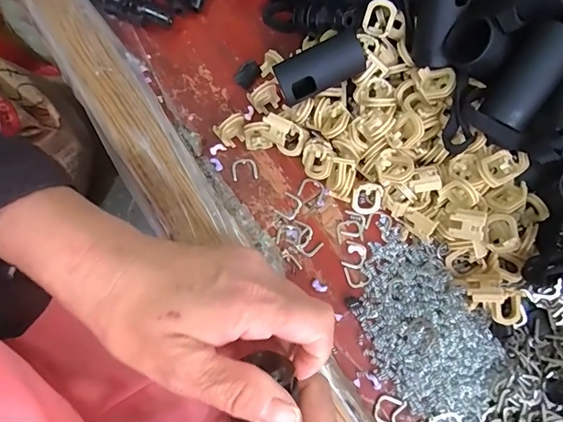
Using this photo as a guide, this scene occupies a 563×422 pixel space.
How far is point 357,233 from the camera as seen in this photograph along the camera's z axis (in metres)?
0.308

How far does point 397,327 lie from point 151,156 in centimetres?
21.6

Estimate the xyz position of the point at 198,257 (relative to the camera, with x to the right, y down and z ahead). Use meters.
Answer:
(-0.037, 0.021, 0.184)

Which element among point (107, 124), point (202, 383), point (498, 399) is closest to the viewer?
point (202, 383)

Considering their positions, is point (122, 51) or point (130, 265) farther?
point (122, 51)

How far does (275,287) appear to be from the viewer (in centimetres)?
17.8

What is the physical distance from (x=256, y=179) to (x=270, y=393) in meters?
0.182

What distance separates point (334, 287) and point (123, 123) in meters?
0.200

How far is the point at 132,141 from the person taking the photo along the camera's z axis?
303 mm

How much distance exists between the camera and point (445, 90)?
0.278m

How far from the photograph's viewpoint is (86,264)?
176mm

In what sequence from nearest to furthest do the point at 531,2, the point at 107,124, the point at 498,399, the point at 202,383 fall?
the point at 202,383 → the point at 531,2 → the point at 498,399 → the point at 107,124

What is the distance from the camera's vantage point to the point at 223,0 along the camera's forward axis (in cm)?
34.6

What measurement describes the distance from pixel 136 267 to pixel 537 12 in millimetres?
271

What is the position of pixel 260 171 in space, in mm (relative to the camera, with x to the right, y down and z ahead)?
(-16, -30, 317)

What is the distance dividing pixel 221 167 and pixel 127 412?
6.99 inches

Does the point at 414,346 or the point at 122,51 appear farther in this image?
the point at 122,51

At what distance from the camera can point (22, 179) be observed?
0.182 metres

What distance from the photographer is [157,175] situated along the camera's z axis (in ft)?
0.985

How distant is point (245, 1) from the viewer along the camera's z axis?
347 mm

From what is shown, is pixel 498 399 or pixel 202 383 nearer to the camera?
pixel 202 383

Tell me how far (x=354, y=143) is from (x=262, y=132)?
0.224ft

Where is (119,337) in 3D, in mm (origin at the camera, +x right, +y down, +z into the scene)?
(-67, 52, 168)
